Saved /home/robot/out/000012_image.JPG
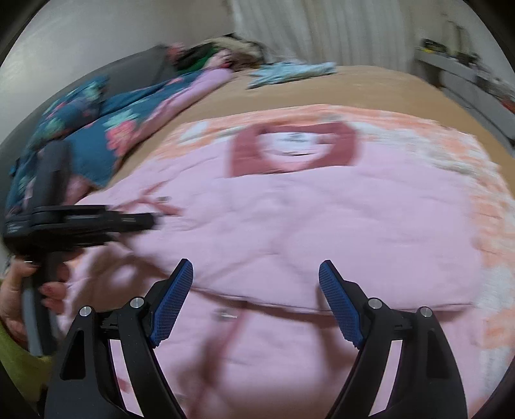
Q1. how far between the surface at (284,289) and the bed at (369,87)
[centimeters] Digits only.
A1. 83.9

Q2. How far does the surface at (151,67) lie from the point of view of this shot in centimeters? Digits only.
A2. 127.3

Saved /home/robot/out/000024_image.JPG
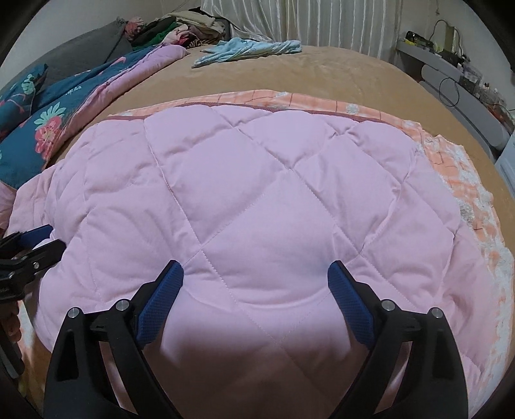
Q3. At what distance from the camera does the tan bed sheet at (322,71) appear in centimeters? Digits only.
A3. 48.9

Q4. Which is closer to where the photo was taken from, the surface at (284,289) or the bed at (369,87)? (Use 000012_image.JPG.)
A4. surface at (284,289)

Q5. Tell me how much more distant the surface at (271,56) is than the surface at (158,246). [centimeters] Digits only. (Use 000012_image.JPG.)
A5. 169.1

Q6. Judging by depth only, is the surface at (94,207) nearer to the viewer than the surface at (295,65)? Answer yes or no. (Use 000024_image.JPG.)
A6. Yes

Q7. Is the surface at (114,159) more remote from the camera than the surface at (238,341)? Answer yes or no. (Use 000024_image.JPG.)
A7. Yes

